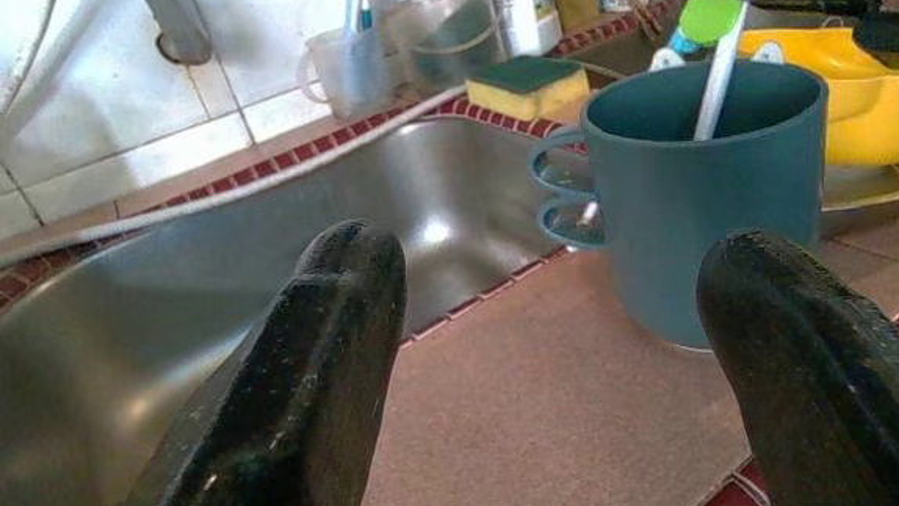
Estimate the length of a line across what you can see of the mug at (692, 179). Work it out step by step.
Actual size ≈ 9.8 cm
Endpoints: (611, 258), (805, 71)
Size in the image = √((805 − 611)² + (258 − 71)²) = 269 px
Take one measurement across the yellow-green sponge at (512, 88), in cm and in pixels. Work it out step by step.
Actual size ≈ 11.0 cm
Endpoints: (467, 88), (588, 88)
Size in the image = 588 − 467 = 121 px
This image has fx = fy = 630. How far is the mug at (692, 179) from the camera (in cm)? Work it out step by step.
Depth = focal length × actual size / size in the image = 630 × 9.8 / 269 = 23.0 cm
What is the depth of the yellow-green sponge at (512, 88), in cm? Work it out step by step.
Depth = focal length × actual size / size in the image = 630 × 11.0 / 121 = 57.3 cm
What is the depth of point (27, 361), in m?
0.432
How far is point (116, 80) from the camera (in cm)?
55.2
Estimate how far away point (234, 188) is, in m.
0.543
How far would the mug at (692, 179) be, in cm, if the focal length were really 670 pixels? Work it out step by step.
Depth = focal length × actual size / size in the image = 670 × 9.8 / 269 = 24.4 cm
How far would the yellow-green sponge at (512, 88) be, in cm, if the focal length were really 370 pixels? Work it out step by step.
Depth = focal length × actual size / size in the image = 370 × 11.0 / 121 = 33.6 cm
